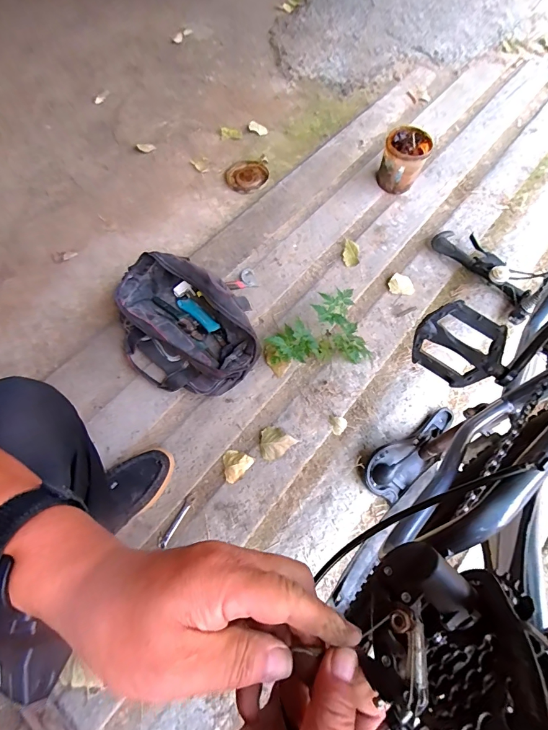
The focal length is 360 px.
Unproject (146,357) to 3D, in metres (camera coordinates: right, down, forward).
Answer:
(-0.293, -0.018, 0.831)

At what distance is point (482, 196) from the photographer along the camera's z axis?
1.061 m

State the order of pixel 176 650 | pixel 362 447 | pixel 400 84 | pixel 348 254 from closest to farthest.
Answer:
pixel 176 650 < pixel 362 447 < pixel 348 254 < pixel 400 84

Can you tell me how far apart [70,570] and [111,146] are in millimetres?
1315

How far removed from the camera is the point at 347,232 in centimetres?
101.1

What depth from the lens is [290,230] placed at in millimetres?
1007

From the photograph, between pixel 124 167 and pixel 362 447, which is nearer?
pixel 362 447

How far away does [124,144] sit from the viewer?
1.150 metres

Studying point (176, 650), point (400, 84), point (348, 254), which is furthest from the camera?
point (400, 84)

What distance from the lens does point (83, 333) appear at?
2.862 ft

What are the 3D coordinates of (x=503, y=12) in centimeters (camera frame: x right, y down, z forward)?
(83.4, -128.2, 131.4)

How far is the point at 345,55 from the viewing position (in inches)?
48.93

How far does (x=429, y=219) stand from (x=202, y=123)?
2.524 ft

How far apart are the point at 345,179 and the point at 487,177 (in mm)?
429

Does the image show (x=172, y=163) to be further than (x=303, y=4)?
No

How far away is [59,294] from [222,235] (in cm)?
45.1

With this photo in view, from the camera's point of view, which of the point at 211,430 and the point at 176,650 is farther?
the point at 211,430

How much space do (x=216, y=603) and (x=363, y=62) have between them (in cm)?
159.2

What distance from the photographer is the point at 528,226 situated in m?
1.037

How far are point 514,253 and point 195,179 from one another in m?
0.942

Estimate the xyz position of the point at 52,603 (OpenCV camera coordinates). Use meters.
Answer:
(-0.119, 0.128, 0.194)

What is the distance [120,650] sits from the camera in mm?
176

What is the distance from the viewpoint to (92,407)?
2.637 feet
